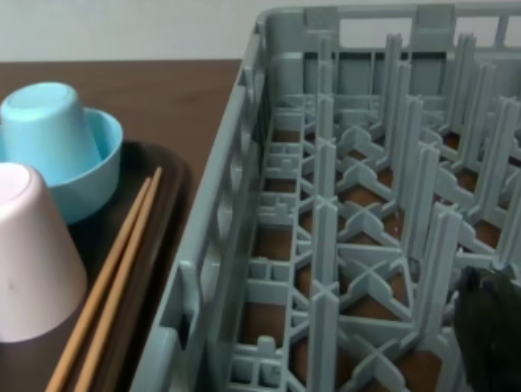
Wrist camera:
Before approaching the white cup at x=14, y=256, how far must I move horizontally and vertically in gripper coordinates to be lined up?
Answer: 0.094 m to the left, 0.102 m down.
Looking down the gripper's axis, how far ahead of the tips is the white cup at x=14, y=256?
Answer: 0.145 m.
